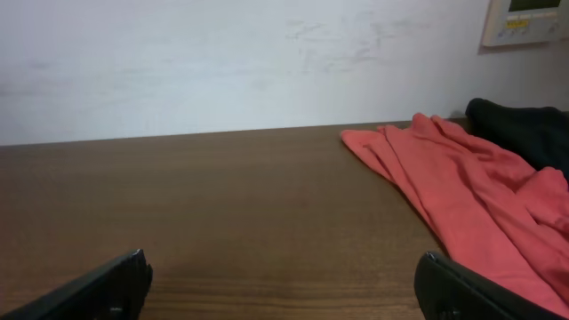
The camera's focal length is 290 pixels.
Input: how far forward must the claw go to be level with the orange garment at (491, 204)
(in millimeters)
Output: 204 millimeters
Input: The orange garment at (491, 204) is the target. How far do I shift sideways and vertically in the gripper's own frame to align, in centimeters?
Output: 23.7 centimeters right and 11.1 centimeters down
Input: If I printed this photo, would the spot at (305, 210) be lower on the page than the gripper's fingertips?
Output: no
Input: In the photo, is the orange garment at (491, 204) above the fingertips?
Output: yes
